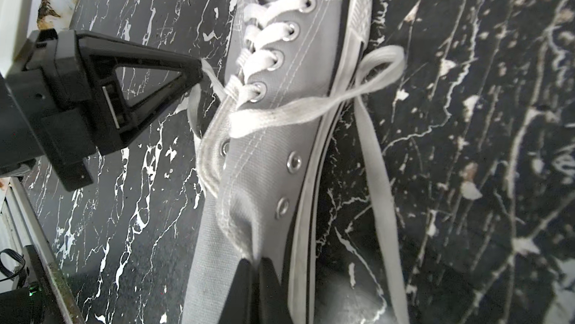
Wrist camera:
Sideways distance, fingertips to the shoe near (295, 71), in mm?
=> right: 13 mm
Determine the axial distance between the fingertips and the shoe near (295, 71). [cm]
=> 5.4 cm
